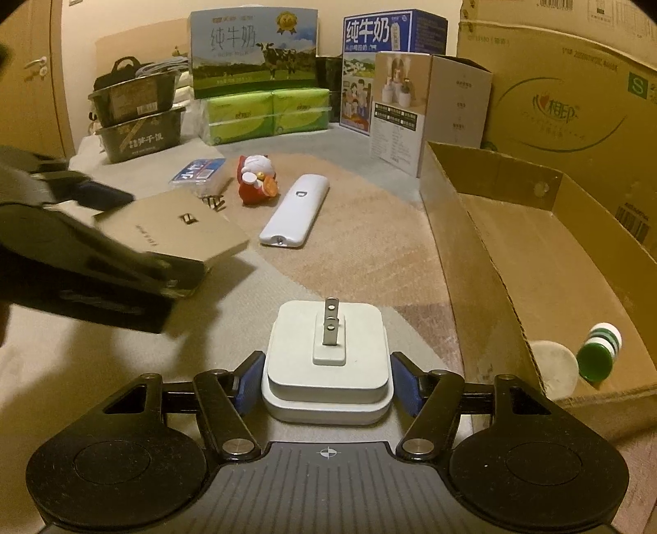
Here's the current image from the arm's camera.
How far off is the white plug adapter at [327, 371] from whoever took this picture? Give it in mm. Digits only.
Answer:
116
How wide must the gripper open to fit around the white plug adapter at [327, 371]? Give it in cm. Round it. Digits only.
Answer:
5
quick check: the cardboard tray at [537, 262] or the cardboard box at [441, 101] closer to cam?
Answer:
cardboard tray
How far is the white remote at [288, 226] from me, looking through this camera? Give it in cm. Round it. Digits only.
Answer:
26
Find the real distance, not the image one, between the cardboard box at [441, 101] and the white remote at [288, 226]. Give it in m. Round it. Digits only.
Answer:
0.28
